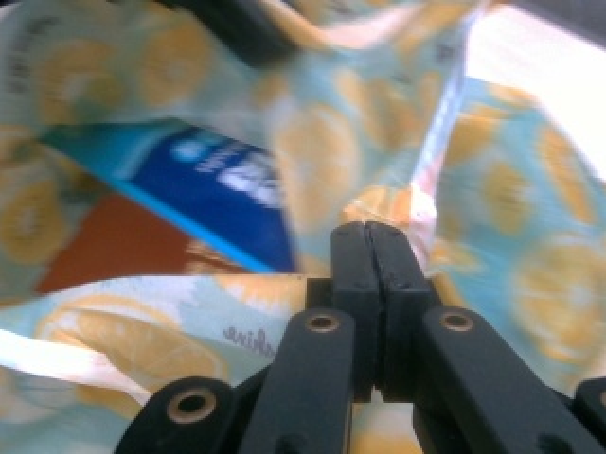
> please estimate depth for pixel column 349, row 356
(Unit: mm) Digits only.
62
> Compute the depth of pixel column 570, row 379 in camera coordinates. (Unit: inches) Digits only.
7.2
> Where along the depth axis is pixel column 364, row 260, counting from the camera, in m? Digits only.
0.089
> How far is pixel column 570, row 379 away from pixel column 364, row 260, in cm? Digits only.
15.7
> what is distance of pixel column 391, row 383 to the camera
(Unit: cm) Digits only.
7.9
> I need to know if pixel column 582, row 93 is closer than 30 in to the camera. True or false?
true
